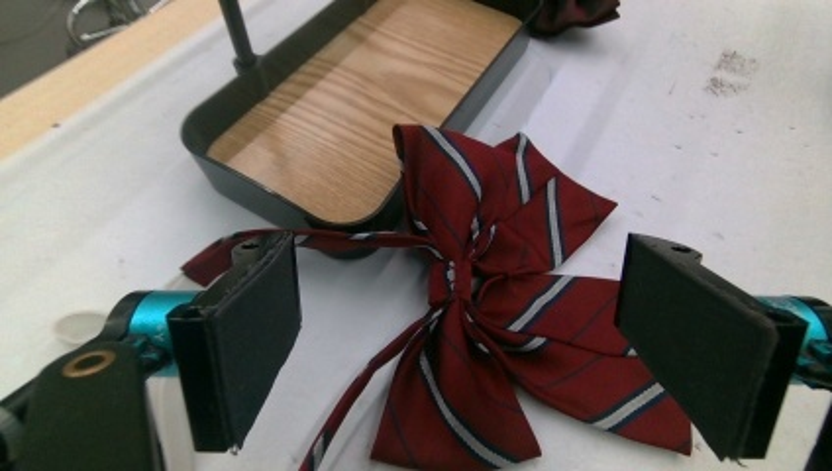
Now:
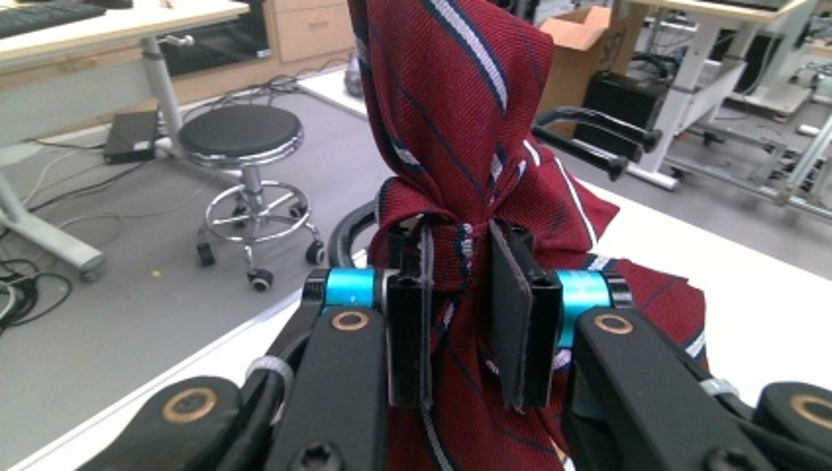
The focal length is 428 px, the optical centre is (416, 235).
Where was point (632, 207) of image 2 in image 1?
out of view
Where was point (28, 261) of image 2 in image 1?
out of view
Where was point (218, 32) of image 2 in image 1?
out of view
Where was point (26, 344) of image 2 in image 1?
out of view
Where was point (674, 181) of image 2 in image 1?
out of view
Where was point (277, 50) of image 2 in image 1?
out of view
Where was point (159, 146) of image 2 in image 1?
out of view
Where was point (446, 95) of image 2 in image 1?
moved
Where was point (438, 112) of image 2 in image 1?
moved
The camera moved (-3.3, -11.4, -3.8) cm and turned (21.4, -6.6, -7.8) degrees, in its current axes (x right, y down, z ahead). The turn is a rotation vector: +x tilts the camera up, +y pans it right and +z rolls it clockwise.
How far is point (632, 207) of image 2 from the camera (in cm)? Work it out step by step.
In image 1: out of view, so can't triangulate
Estimated depth ≈ 54.9 cm
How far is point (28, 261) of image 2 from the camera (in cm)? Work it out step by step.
In image 1: out of view, so can't triangulate
Estimated depth ≈ 126.7 cm
